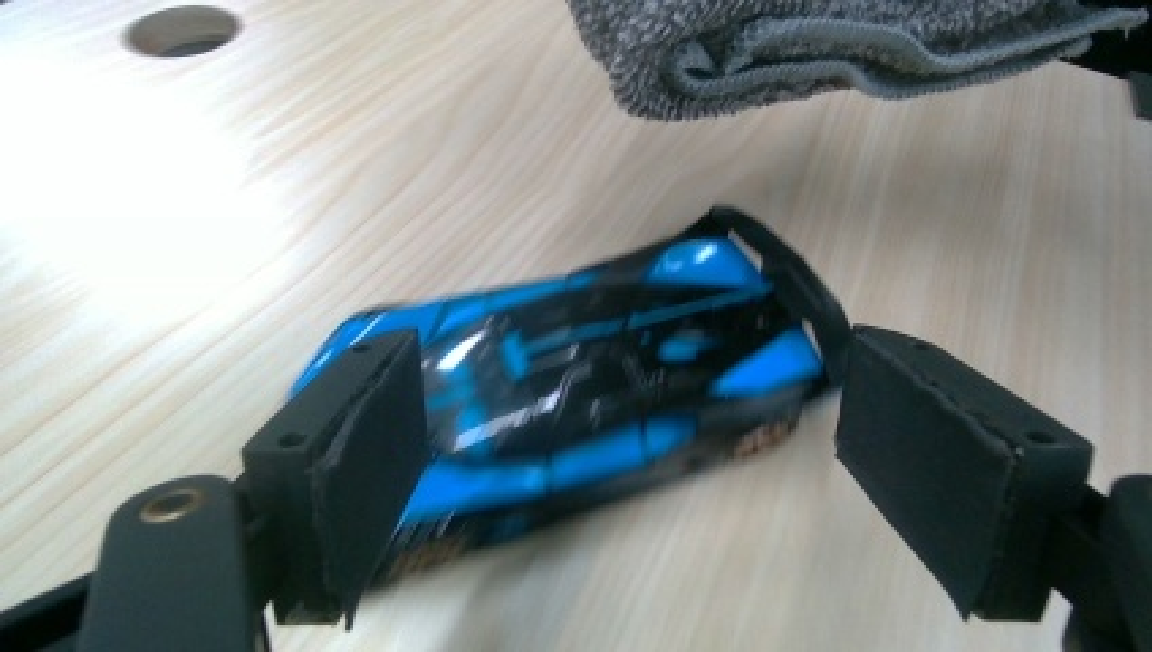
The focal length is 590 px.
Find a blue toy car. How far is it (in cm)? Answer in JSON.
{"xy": [618, 373], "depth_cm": 14.4}
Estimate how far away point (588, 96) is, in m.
0.270
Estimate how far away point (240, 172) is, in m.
0.224
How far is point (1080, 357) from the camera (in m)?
0.199
